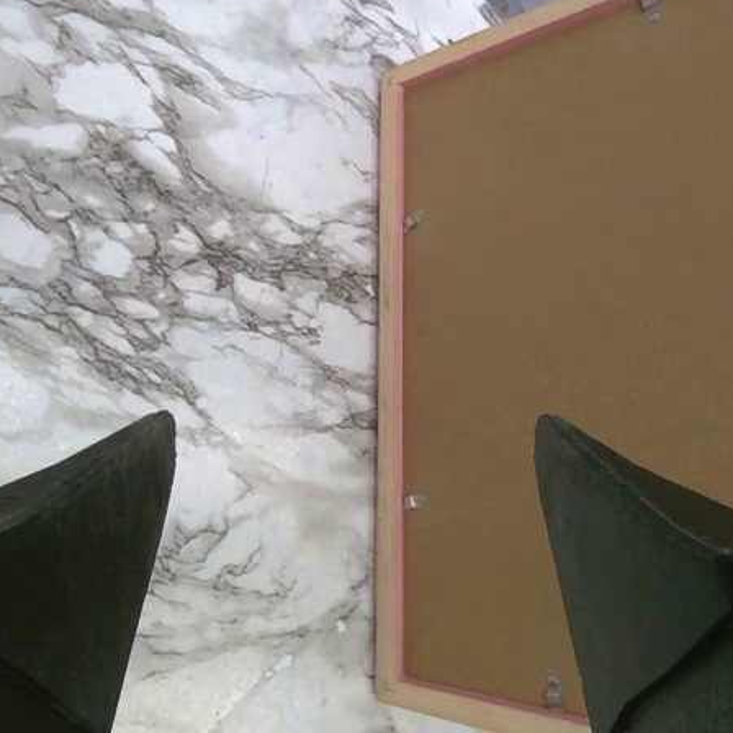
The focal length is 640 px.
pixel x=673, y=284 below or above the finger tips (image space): above
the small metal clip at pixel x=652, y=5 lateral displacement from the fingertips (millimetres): 160 right
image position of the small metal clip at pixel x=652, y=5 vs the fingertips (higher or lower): higher
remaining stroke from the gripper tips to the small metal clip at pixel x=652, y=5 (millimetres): 301
